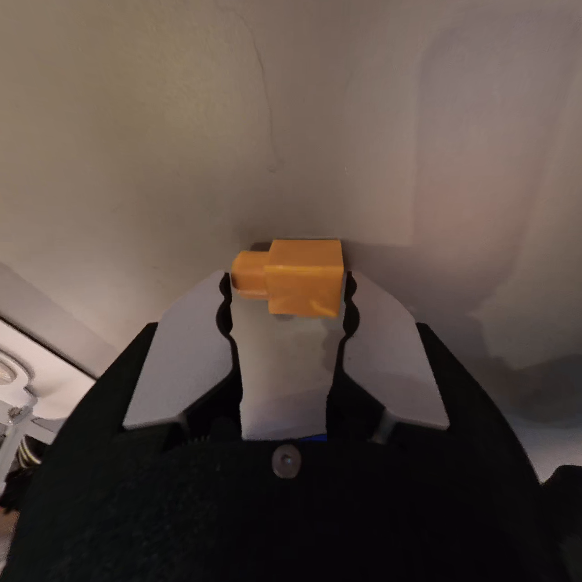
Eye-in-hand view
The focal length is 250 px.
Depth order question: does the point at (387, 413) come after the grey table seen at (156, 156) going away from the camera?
No
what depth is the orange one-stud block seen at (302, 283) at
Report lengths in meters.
About 0.120 meters.
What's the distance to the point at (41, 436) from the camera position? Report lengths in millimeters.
Roughly 388 millimeters.
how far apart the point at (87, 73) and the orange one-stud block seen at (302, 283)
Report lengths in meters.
The distance is about 0.128 meters.
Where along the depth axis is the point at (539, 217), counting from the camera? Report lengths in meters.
Close to 0.121 meters.
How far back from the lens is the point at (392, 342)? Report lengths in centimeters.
Depth: 8.1 centimeters.
